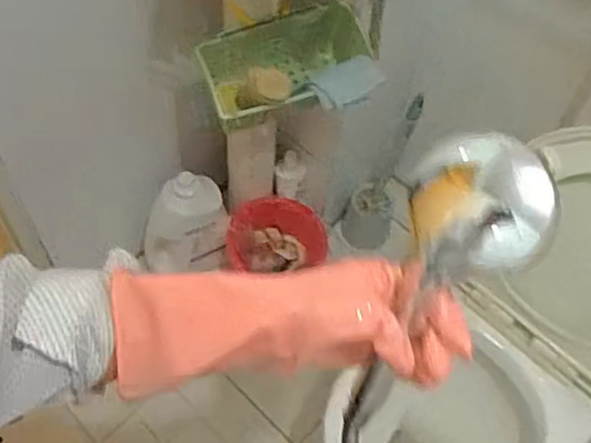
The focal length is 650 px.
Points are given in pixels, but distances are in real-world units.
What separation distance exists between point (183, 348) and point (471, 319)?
897 mm

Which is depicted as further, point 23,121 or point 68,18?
point 23,121

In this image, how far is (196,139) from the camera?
1626 millimetres

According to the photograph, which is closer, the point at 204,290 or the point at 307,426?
the point at 204,290

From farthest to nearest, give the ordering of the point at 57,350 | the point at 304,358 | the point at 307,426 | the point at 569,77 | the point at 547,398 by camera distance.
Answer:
1. the point at 307,426
2. the point at 569,77
3. the point at 547,398
4. the point at 304,358
5. the point at 57,350

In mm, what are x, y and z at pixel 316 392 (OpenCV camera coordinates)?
(44, 385, 1539)

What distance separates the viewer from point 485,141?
0.466m

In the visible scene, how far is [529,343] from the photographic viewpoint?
47.02 inches

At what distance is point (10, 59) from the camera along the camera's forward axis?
137.2 centimetres

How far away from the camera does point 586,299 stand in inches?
43.12

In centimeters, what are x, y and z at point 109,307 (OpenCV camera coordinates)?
(-12.6, 5.8, 43.7)

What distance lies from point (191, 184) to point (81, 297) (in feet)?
3.312

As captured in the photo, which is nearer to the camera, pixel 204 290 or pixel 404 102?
pixel 204 290

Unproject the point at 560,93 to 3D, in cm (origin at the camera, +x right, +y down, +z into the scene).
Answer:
(54.6, -26.9, 139.9)

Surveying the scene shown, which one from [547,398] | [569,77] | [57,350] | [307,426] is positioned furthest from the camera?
[307,426]

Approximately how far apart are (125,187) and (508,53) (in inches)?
39.90

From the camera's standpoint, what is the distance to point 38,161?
1628mm

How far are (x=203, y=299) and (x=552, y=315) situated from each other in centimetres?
85.7

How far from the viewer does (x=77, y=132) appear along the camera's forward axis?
1558 millimetres

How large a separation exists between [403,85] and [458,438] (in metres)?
0.759

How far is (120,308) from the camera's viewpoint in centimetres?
43.8

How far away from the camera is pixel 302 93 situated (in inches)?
62.13

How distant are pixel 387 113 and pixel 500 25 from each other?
0.329 metres
